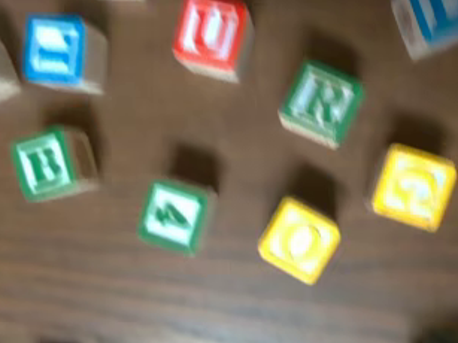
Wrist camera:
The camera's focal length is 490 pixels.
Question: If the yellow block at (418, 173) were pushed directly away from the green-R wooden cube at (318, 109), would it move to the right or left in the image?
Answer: right

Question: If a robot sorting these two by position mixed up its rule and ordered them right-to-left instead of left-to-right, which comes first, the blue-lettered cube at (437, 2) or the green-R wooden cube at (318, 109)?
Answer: the blue-lettered cube

